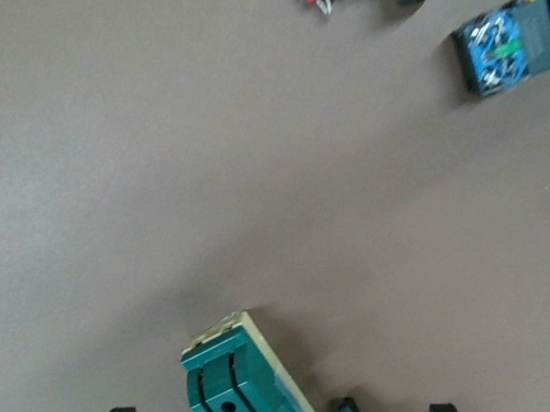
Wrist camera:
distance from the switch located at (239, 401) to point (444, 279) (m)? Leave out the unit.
0.139
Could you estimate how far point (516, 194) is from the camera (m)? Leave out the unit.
0.270
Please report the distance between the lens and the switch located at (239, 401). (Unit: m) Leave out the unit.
0.271
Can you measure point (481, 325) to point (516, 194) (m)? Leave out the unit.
0.085
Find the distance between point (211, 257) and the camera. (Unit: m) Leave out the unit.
0.298
